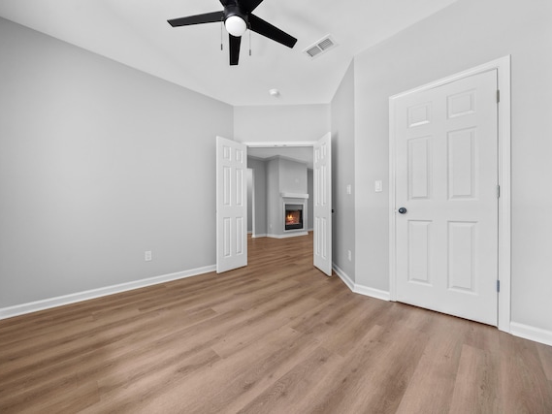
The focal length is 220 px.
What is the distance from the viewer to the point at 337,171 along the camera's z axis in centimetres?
337

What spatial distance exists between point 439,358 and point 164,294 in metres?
2.53

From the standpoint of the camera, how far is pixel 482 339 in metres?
1.68

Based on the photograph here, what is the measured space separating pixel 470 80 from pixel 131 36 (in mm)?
3178

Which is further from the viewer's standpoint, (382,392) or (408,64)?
(408,64)

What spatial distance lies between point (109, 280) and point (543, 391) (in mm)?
3515

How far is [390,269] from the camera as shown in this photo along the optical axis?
7.67 feet

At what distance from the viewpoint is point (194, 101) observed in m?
3.30

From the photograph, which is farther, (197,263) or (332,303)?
(197,263)

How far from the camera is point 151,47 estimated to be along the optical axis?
241 centimetres

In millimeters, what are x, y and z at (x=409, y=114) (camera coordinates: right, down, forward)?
(1284, -890, 2230)

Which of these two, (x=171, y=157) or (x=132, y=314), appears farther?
(x=171, y=157)

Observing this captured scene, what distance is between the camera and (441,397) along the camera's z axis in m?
1.17

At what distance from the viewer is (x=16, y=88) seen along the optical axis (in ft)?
6.45

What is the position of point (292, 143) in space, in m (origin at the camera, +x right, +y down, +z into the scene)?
(0.26, -1.08, 3.81)

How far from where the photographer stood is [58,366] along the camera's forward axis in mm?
1312

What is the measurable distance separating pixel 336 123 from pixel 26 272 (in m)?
4.01

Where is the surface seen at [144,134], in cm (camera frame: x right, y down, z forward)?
(-168, -92, 277)

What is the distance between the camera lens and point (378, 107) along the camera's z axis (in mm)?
2434

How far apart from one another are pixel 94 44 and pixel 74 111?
0.75m

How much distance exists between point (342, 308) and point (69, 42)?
12.7 feet

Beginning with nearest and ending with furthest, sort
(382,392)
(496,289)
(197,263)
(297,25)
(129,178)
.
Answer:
(382,392) → (496,289) → (297,25) → (129,178) → (197,263)

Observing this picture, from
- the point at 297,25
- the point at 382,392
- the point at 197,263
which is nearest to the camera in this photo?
the point at 382,392
